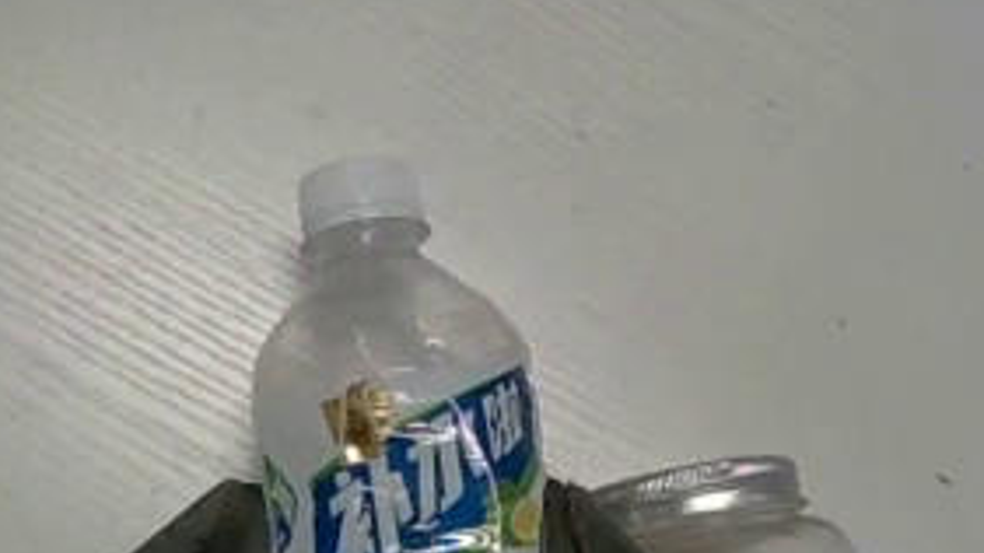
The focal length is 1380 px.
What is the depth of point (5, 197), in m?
0.365
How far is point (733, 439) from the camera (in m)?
0.379
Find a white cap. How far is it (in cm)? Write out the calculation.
Location: (362, 187)
Edge pixels: (298, 200), (420, 185)
Size in the image = sqrt((420 - 298)^2 + (200 - 185)^2) = 123 px
Real size: about 3.0 cm
Distance = focal length * real size / size in the image = 1380 * 3.0 / 123 = 33.7 cm
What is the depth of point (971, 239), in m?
0.404
